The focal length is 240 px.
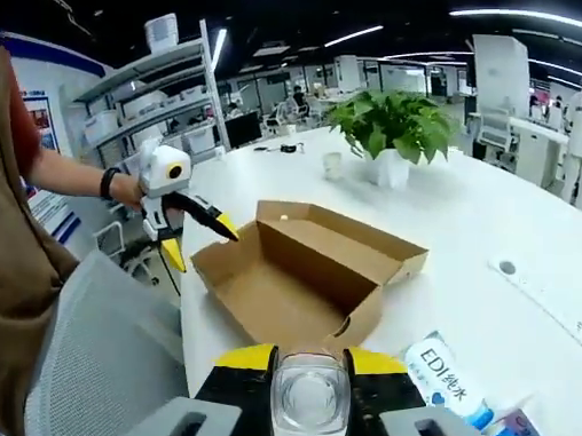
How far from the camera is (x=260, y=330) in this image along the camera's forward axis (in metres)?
0.350

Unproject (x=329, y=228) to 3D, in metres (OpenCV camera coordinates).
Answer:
(0.085, 0.023, 0.531)

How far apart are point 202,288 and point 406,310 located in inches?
15.30

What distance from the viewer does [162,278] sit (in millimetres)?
1807

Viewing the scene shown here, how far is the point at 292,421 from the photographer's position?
66 mm

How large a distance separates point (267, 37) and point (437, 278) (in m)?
5.491

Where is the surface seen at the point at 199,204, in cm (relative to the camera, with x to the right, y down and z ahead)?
(-14.2, -2.3, 35.9)

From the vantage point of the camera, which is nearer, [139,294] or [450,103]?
[139,294]

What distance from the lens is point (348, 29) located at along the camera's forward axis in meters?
3.979

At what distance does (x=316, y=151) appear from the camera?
117.4 cm

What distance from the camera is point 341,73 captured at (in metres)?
5.418

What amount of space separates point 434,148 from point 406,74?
6.058 metres

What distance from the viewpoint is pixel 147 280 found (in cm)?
178.0

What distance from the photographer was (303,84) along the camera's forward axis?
225.41 inches

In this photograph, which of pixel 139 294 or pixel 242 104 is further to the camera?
pixel 242 104

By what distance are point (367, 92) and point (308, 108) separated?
535.7cm

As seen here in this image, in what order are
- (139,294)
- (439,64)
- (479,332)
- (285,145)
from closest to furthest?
(479,332) → (139,294) → (285,145) → (439,64)

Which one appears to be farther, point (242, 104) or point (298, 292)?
point (242, 104)

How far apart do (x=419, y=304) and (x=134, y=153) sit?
2438mm

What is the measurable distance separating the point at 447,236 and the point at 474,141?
10.752ft

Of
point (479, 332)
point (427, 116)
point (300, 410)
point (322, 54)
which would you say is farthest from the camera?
point (322, 54)

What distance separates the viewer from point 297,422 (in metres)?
0.065

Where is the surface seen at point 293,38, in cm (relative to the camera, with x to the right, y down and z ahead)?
(-3.1, -405.5, 434.4)
